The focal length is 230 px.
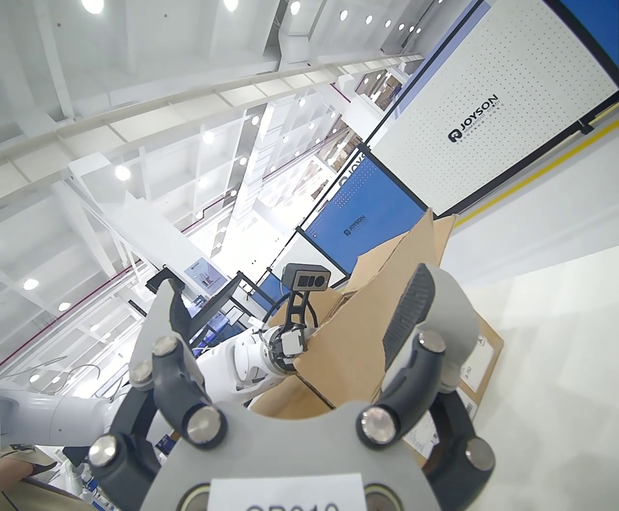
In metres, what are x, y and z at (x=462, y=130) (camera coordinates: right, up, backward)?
(1.331, 1.012, -1.773)

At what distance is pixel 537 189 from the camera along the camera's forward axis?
1486 mm

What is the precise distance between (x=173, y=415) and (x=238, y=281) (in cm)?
114.0

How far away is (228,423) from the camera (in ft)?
0.21

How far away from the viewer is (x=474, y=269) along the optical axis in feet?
4.91

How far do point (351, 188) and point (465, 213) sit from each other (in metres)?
1.17

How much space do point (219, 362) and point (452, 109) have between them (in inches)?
91.15

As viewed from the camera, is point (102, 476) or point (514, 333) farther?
point (514, 333)

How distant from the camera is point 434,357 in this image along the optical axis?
0.07 m

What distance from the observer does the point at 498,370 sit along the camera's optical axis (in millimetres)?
323

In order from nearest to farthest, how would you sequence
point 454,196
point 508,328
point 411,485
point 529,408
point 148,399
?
1. point 411,485
2. point 148,399
3. point 529,408
4. point 508,328
5. point 454,196

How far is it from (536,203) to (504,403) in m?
1.79

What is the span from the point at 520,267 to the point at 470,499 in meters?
1.61

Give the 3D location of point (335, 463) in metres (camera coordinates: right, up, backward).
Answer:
(0.010, -0.051, -0.057)

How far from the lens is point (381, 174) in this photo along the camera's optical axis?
2.32m

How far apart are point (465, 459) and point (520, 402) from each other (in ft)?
1.10

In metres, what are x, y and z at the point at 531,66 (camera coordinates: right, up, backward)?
(1.543, 1.256, -1.313)

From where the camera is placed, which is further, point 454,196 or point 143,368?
point 454,196

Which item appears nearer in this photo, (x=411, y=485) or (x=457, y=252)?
(x=411, y=485)

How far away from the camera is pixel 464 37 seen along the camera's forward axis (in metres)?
1.43

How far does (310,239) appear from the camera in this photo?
133.34 inches

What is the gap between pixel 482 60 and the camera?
1440 mm

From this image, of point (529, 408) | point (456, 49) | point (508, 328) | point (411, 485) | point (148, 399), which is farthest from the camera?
point (456, 49)
